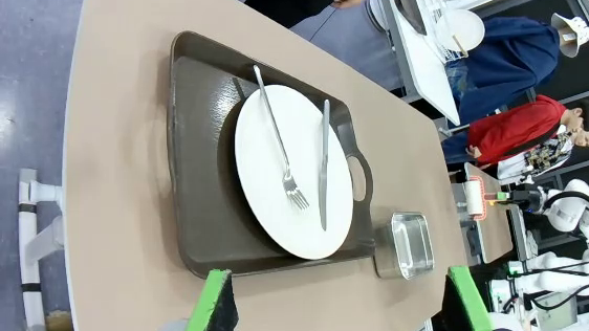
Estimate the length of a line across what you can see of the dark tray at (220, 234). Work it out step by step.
True span ≈ 28.0 cm
Opposite edges: (258, 61), (281, 268)
Span in pixels = √((281 - 258)² + (268 - 61)²) = 208 px
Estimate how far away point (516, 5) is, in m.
4.686
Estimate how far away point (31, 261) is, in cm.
79.0
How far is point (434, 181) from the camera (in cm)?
113.0
